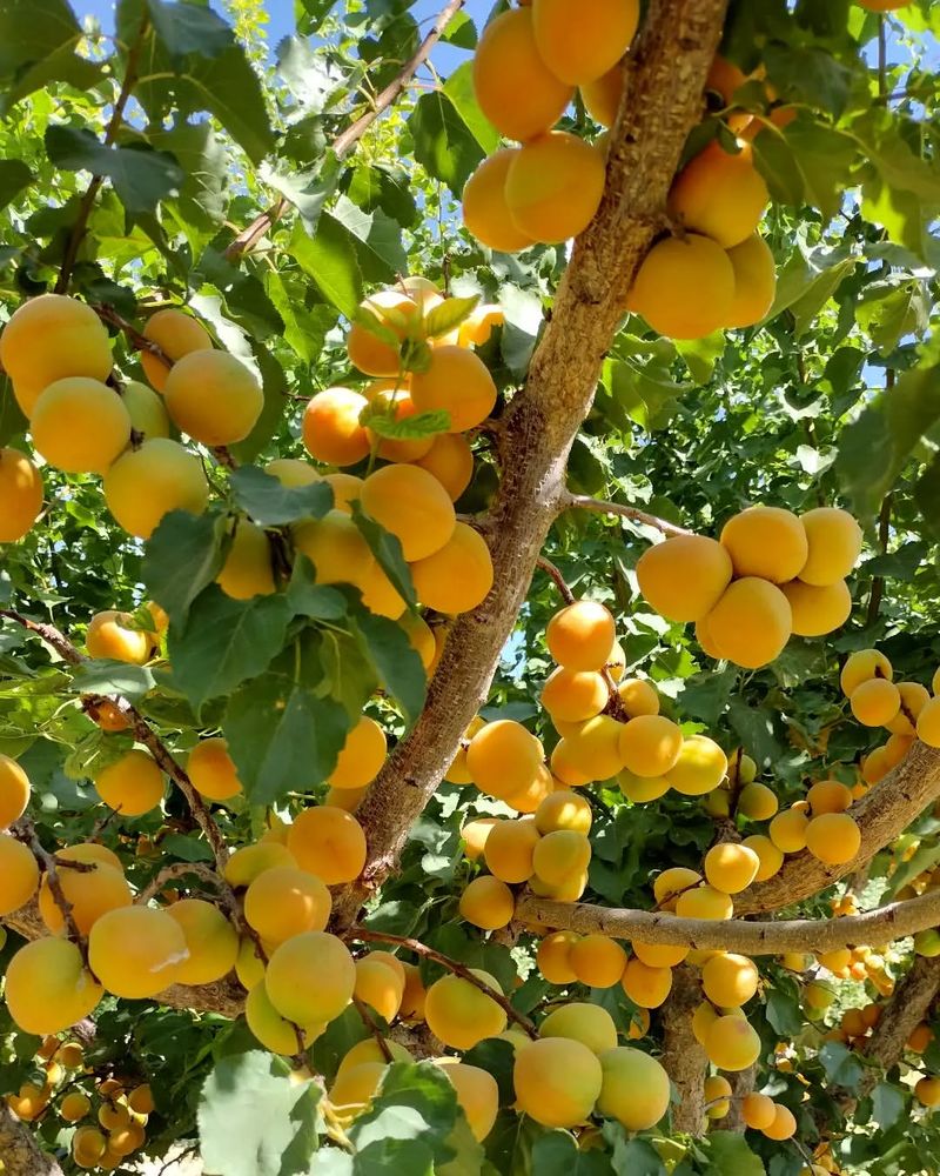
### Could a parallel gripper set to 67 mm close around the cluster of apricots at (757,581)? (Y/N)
N

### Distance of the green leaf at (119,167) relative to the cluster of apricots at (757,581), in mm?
Close to 342 mm.

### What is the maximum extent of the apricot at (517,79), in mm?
Roughly 50 mm.

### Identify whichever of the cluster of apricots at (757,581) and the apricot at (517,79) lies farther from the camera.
The cluster of apricots is further away.

